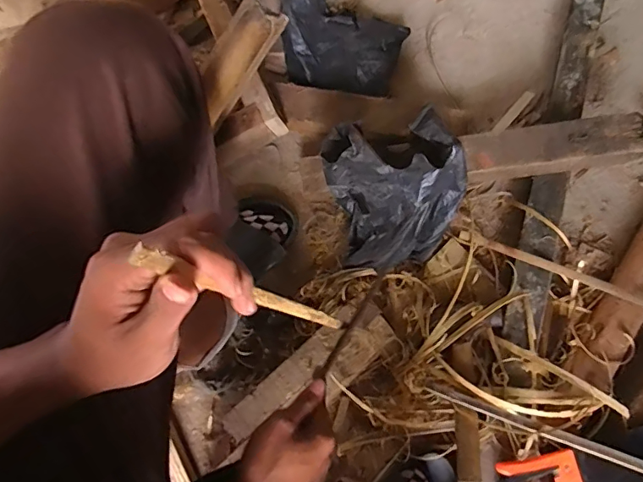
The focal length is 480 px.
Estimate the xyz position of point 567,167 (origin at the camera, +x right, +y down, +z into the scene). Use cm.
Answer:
(36.7, -11.0, 66.6)

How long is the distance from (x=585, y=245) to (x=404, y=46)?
46.2 centimetres

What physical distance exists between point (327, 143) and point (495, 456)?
0.47m

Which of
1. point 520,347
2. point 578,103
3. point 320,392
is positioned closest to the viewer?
point 320,392

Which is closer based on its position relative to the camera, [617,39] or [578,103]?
[578,103]

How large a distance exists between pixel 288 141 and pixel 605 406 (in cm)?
62.3

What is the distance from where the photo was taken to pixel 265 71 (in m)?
0.86

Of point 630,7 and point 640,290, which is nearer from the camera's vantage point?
point 640,290

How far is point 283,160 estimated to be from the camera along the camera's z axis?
840mm

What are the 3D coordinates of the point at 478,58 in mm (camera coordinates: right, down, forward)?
(286, -331, 819)

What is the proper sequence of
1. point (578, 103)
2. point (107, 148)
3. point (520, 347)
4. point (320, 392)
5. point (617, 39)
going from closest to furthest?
point (107, 148) → point (320, 392) → point (520, 347) → point (578, 103) → point (617, 39)

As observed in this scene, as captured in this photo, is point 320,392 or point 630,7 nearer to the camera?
point 320,392

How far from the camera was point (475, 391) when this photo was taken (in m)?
0.61

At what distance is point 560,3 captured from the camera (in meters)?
0.80

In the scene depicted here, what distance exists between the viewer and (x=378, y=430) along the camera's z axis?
669mm

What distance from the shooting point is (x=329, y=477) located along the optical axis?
27.15 inches

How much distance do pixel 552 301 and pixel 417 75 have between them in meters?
0.44

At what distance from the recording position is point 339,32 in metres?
0.80

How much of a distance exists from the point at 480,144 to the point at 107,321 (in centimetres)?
58.6

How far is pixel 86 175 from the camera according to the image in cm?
35.0

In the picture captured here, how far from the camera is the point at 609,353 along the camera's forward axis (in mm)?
634

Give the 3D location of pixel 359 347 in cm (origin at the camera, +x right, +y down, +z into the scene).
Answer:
(5.5, 14.1, 64.9)

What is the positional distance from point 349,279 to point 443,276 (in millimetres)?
144
